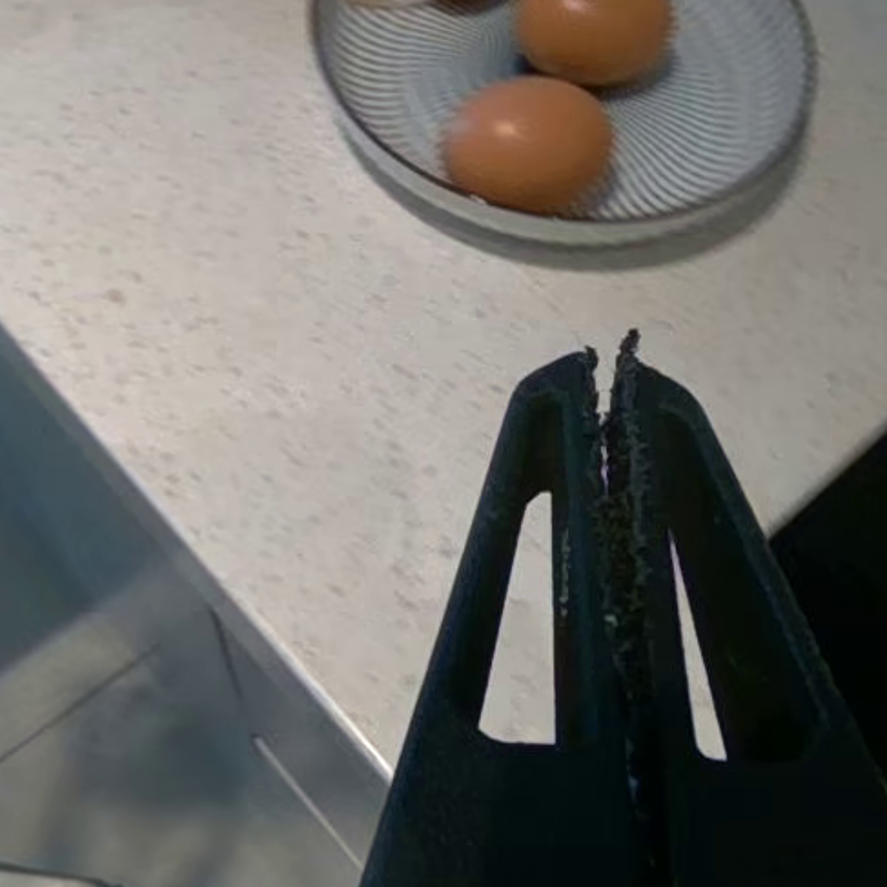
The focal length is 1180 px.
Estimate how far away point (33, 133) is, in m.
0.408
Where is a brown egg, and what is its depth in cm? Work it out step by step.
Pixel: (525, 148)
Edge pixels: (453, 123), (608, 162)
Size in pixels = √((608 − 453)² + (162 − 123)²) = 160 px
True size ≈ 5.2 cm
Distance = focal length × true size ÷ size in pixels = 1180 × 5.2 ÷ 160 = 38.4 cm
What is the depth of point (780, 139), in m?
0.402
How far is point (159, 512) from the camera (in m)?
0.347
